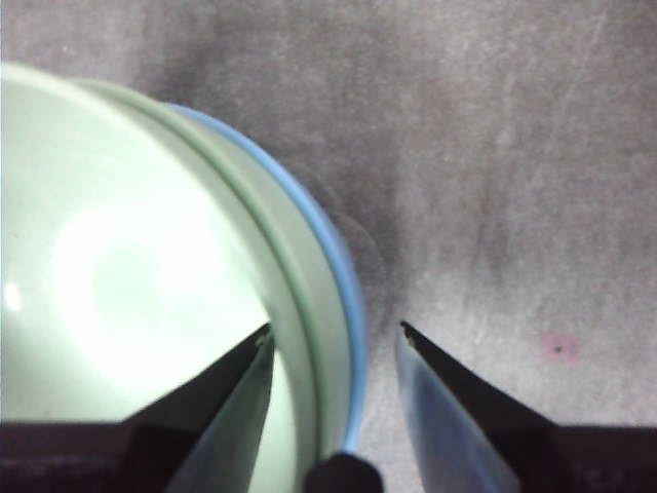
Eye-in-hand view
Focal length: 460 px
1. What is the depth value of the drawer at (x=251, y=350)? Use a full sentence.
I don't see any drawer in this image.
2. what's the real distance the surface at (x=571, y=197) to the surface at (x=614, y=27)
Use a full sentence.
As the crow flies, the surface at (x=571, y=197) to the surface at (x=614, y=27) is 5.3 cm.
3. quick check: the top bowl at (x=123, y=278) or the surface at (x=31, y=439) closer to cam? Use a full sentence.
Of the two, the top bowl at (x=123, y=278) and the surface at (x=31, y=439), the one nearest the camera is the surface at (x=31, y=439).
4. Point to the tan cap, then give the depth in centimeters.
I can't find the tan cap in this picture.
